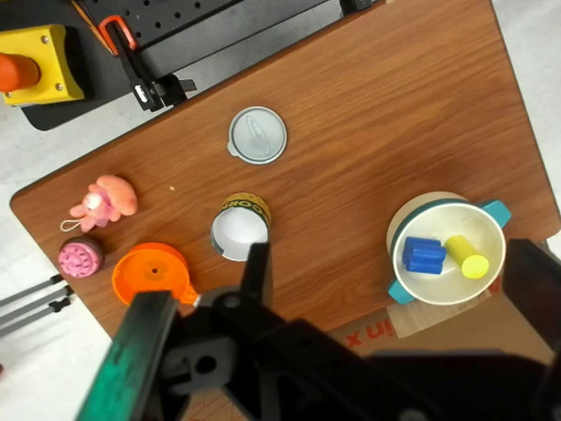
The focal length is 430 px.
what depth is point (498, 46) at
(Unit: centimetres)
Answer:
43.3
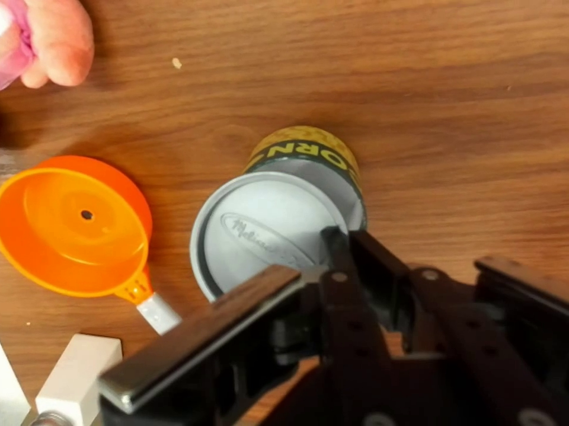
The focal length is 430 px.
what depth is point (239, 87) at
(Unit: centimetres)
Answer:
22.8
